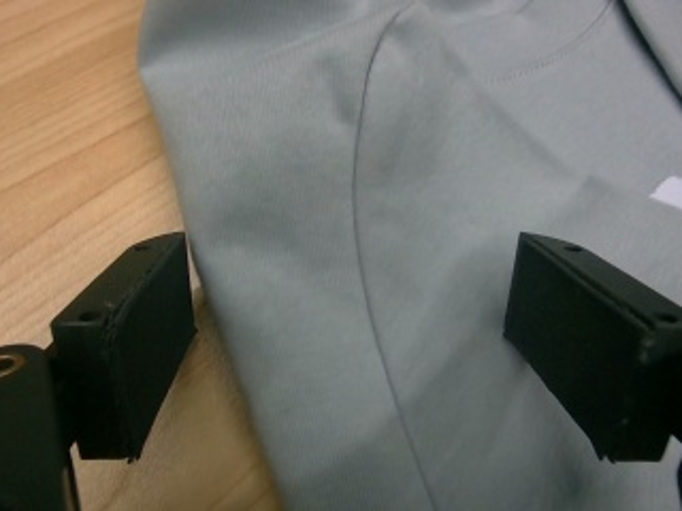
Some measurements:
**Which of the point at (365, 439) or the point at (288, 35) is the shorter distance from the camera?**
the point at (365, 439)

**How much is the distance from the point at (578, 216) to the point at (278, 81)? Write numbers in words.**
eight centimetres

**Compute the depth of the point at (444, 469) in camera coordinates. Write numbers in words.**
nine centimetres

**Is it the point at (450, 477) or the point at (493, 190) that's farther from the camera?**
the point at (493, 190)

**What's the camera depth reading for the point at (578, 216)? Write numbers in words.**
eleven centimetres

**Depth to the point at (278, 81), please. Write numbers in words.**
ten centimetres

